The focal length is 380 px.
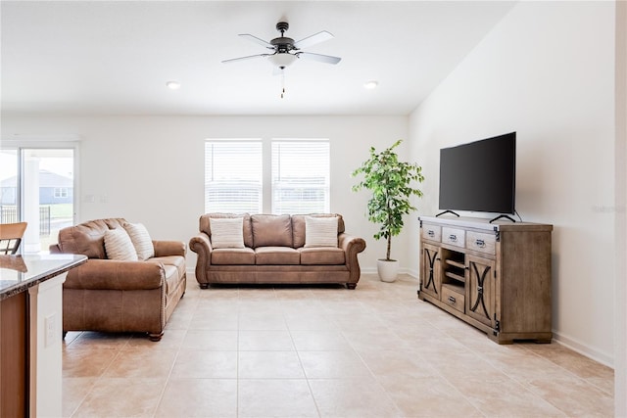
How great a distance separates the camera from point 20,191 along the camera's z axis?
5.92m

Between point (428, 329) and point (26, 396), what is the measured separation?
2.94 meters

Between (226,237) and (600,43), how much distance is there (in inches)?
175

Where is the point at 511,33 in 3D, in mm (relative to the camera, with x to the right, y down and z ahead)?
(1901, -1680, 3688)

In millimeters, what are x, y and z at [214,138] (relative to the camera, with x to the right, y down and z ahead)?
(-1580, -1121, 6117)

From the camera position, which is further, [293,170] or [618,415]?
[293,170]

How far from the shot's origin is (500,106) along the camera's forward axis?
3.87 metres

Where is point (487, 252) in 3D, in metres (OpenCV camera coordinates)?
(1.46, 0.36, 3.23)

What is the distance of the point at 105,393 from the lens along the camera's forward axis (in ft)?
7.28

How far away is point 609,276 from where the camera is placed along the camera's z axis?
105 inches

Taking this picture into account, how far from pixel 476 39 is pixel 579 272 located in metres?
2.64

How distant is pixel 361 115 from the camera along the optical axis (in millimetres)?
6176

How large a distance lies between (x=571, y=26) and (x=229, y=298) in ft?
13.7

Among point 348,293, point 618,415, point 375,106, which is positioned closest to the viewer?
point 618,415

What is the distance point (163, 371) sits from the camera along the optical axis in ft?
8.26

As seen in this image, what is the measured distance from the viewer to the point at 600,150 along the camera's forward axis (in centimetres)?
274

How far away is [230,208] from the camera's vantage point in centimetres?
616

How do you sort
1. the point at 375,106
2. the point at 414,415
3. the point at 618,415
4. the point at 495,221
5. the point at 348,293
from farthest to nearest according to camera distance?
the point at 375,106 → the point at 348,293 → the point at 495,221 → the point at 414,415 → the point at 618,415

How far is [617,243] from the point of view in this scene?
3.62 ft

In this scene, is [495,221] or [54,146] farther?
[54,146]

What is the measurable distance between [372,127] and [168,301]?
4.20 metres

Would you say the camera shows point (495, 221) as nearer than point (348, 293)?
Yes

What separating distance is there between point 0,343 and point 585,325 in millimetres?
3458
